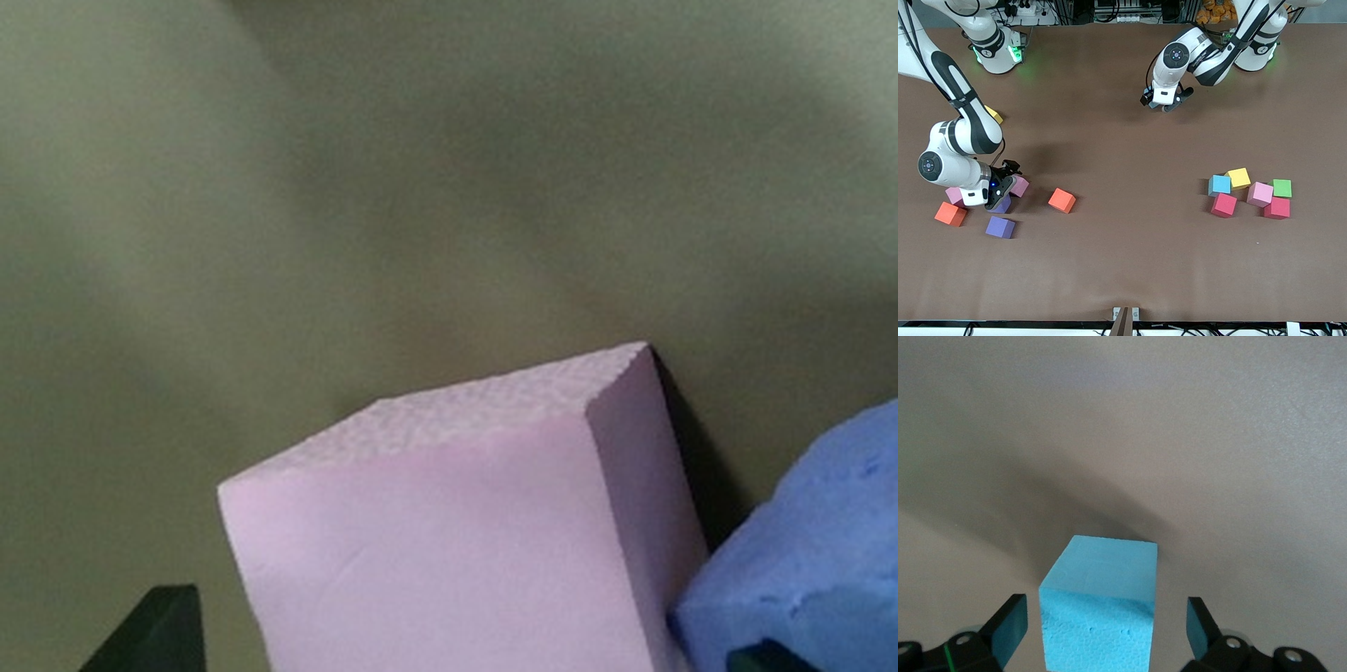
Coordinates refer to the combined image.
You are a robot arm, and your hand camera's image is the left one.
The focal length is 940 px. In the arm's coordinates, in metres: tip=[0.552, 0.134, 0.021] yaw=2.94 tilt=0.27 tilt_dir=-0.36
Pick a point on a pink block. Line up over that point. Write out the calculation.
Pink block: at (489, 617)
Where the gripper would land: (481, 598)
Offset right in the picture ≈ 0.013 m
Offset up in the picture ≈ 0.013 m (measured parallel to the ground, though from here the point appears below the landing spot)
Picture right, in the arm's axes = (cos(yaw), sin(yaw)) = (cos(2.94), sin(2.94)) = (-0.980, 0.200)
Picture up, in the arm's axes = (-sin(yaw), cos(yaw)) = (-0.200, -0.980)
Move = offset right · picture right + offset up · picture up = 0.013 · (-0.980, 0.200) + 0.013 · (-0.200, -0.980) = (-0.015, -0.010) m
Target = tip + move = (0.552, 0.134) + (-0.015, -0.010) = (0.537, 0.124) m
Length of the move = √((-0.015)² + (-0.010)²) = 0.018 m
Lined up before moving (within 0.02 m)? 0.018 < 0.02, so yes
